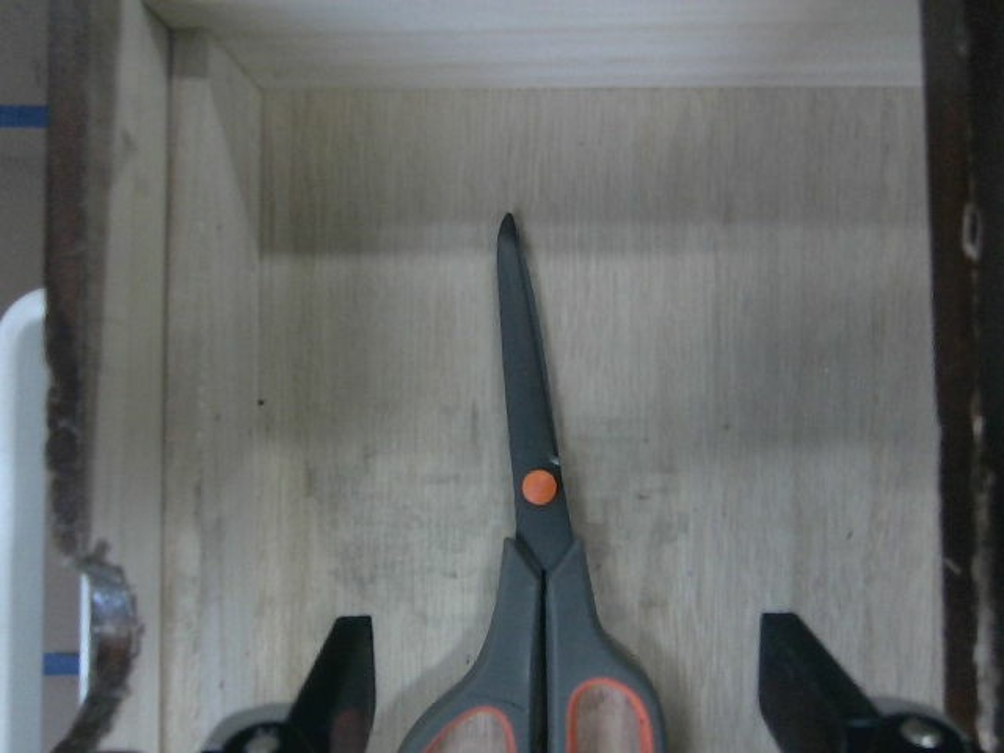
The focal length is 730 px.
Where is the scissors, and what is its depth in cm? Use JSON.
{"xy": [549, 651], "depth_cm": 20.6}
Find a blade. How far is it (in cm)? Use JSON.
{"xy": [542, 524], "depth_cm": 21.0}
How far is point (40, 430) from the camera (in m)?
0.189
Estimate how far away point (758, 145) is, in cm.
21.7
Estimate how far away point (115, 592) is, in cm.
16.4
